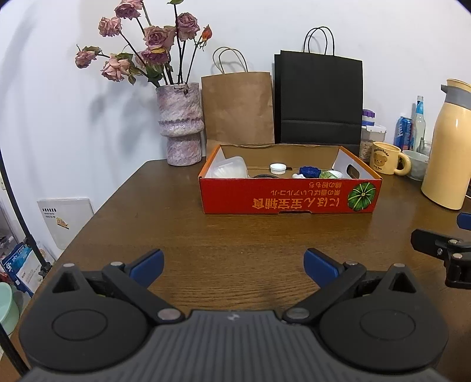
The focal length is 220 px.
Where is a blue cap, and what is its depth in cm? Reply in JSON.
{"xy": [309, 171], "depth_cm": 49.7}
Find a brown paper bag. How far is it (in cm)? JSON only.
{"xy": [237, 109], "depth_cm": 59.6}
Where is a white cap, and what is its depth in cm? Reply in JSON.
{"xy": [277, 167], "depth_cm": 53.4}
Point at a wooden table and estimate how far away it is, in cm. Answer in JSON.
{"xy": [177, 223], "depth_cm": 36.6}
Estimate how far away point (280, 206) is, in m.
0.37
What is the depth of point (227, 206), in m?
0.38
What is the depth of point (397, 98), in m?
0.60
